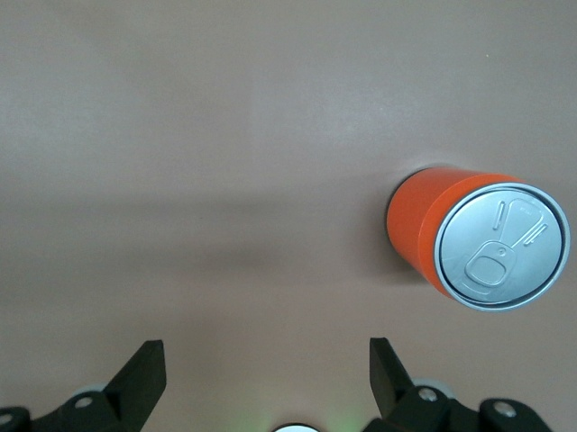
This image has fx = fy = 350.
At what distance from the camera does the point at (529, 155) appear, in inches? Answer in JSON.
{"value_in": 23.6}

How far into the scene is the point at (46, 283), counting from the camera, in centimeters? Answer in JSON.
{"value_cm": 66.9}

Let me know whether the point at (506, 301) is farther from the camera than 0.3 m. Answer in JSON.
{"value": true}

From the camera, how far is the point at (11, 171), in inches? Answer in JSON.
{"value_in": 24.7}

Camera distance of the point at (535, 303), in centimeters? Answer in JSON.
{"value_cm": 65.4}

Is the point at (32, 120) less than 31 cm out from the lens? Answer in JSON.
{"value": false}

